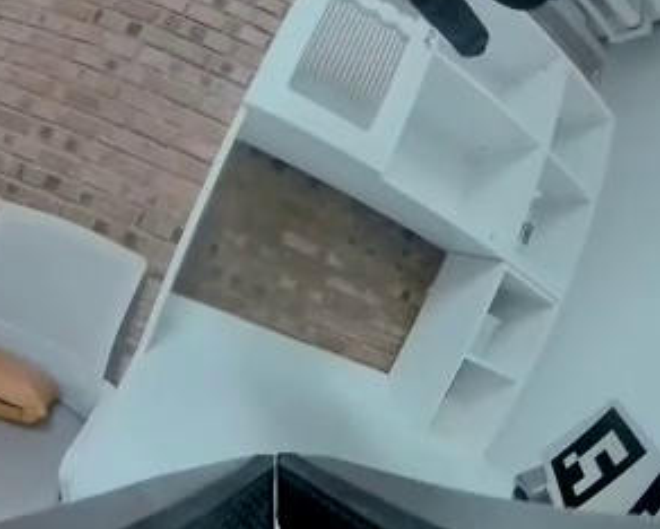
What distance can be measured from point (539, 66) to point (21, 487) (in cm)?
164.4

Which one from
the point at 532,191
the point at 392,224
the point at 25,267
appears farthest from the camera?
the point at 392,224

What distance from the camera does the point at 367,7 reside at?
611mm

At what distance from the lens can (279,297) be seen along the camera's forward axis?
3.099 feet

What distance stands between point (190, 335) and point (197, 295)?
15.5cm

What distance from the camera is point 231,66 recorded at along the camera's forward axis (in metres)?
0.82

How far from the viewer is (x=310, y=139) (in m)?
0.63

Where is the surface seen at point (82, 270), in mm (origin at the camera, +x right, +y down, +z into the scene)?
(-589, 5, 690)

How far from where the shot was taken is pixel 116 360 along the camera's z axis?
77.2 cm

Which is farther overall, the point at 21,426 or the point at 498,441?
the point at 498,441

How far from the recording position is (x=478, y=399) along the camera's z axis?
992 mm

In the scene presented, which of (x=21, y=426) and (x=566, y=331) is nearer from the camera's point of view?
(x=21, y=426)

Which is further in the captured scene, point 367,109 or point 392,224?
point 392,224

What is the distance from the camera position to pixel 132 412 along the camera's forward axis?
0.39 metres

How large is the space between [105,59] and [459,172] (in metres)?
1.04

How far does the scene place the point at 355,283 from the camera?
1027mm

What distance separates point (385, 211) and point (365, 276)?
21.5cm

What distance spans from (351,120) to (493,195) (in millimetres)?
514

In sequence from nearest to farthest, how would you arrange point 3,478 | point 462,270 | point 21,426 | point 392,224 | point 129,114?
point 3,478, point 21,426, point 129,114, point 462,270, point 392,224

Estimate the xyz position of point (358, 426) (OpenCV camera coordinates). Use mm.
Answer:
(68, 348, 697)

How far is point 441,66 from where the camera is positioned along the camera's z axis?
0.72 meters

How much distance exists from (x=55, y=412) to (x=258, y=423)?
1.798 feet

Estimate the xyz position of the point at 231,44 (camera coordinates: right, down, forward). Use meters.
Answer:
(-0.244, -0.599, 0.816)
